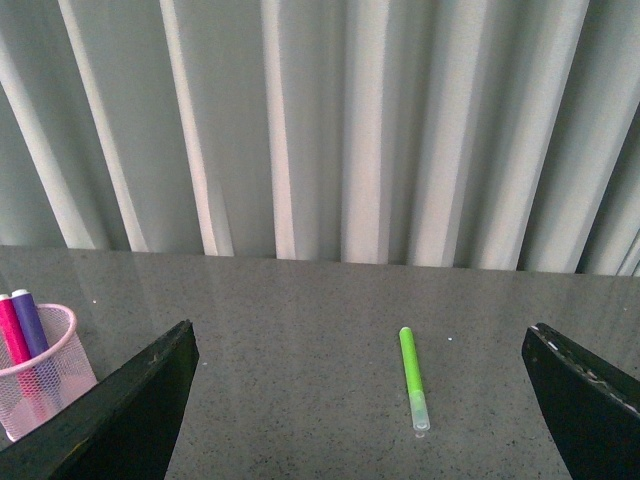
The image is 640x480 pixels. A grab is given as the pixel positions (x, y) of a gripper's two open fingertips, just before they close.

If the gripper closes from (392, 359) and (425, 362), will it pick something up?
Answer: Yes

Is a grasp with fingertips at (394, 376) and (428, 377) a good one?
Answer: Yes

